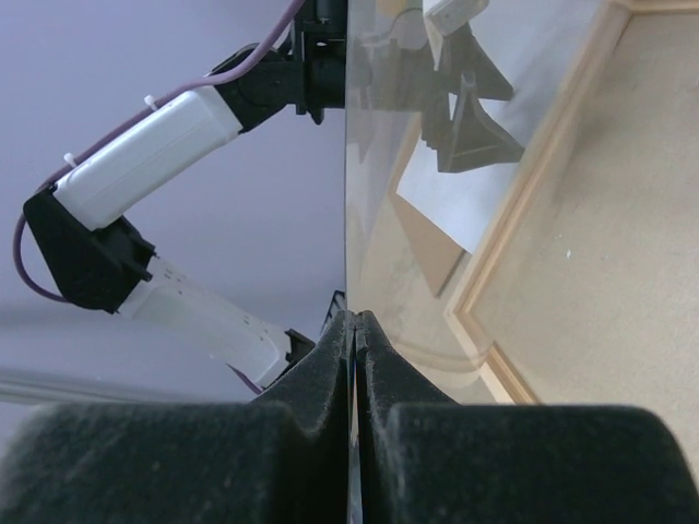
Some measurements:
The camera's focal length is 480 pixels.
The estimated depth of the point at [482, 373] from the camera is 42.3 centimeters.
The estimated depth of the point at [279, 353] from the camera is 56.6 centimeters.
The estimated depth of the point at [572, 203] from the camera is 39.0 centimeters.
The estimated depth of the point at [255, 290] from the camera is 88.0 centimeters.
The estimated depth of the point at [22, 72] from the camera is 70.0 centimeters.
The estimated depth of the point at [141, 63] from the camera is 72.8 centimeters.
